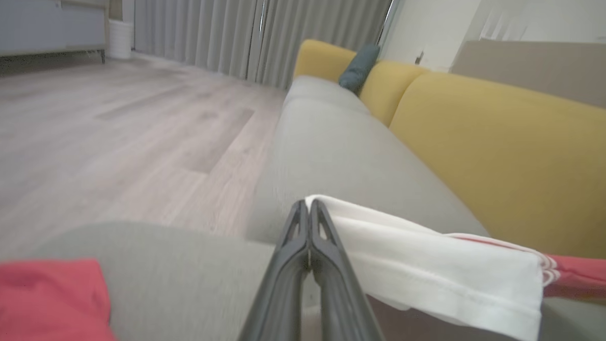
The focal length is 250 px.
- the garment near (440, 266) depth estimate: 5in
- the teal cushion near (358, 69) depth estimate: 85in
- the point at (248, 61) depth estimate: 132in
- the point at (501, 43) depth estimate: 46in
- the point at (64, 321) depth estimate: 6in
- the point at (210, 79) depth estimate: 113in
